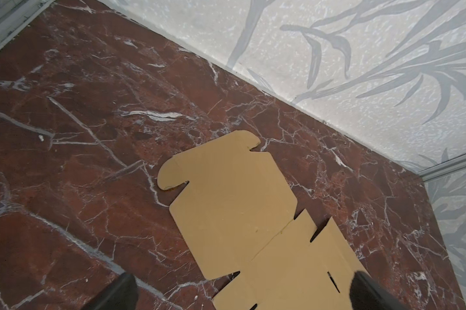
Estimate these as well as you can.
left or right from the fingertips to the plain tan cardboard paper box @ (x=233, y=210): left
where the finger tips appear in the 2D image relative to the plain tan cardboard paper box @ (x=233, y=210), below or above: below
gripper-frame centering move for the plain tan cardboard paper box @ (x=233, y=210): left by 15 mm, down by 154 mm
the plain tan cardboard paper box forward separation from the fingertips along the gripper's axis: 240 mm
